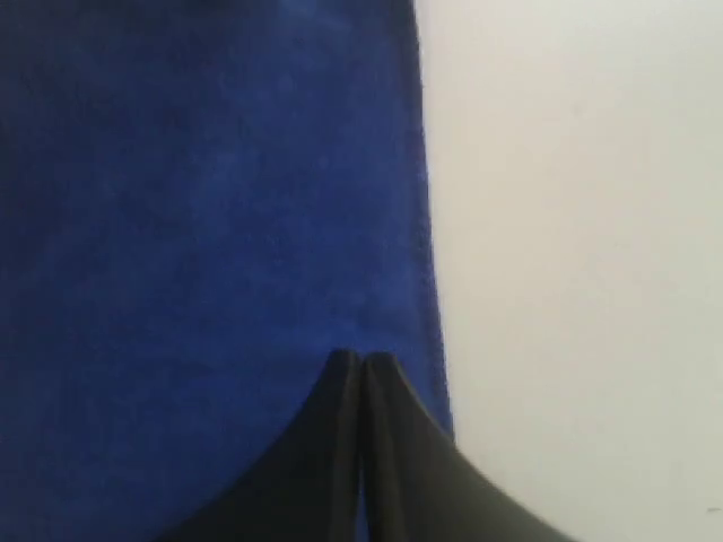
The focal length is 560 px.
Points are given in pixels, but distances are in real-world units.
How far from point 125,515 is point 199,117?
123mm

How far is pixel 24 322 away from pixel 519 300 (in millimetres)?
152

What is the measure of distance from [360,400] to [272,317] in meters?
0.08

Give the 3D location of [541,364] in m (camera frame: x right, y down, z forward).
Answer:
(0.058, 0.038, 0.179)

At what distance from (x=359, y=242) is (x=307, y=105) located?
0.05 m

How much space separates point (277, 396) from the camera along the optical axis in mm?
174

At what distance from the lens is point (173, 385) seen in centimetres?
17.1

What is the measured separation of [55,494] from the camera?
168mm

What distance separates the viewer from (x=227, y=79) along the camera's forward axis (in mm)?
174

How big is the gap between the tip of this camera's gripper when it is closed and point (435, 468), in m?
0.05

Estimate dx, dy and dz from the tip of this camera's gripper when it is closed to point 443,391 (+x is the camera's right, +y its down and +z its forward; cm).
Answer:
(2.7, 1.4, 5.7)

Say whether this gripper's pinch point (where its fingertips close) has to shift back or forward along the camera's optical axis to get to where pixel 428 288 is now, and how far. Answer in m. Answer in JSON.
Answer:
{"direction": "forward", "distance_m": 0.057}

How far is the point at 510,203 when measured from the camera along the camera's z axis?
180 millimetres

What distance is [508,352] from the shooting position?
7.04 inches

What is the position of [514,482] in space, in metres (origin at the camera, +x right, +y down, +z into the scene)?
(0.049, 0.075, 0.178)

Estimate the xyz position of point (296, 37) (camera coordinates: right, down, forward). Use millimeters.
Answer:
(-20, -66, 176)

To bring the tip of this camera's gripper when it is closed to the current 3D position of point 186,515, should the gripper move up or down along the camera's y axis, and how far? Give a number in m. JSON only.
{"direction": "down", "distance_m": 0.050}

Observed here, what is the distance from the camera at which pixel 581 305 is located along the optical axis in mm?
181

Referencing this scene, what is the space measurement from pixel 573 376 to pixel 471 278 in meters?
0.04

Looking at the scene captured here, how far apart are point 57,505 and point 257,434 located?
2.44 inches

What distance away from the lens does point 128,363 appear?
17.0 cm

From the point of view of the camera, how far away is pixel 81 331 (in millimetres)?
169
